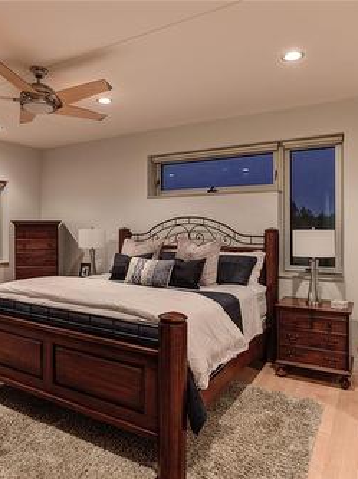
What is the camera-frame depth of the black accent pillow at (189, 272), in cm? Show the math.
Edges: (170, 273), (202, 273)
True span parallel to the image plane ≈ 29.9 cm
Span in pixels = 202 − 170 = 32 px
Focal length ≈ 360 px
Depth = focal length × true span / span in pixels = 360 × 29.9 / 32 = 336.4 cm
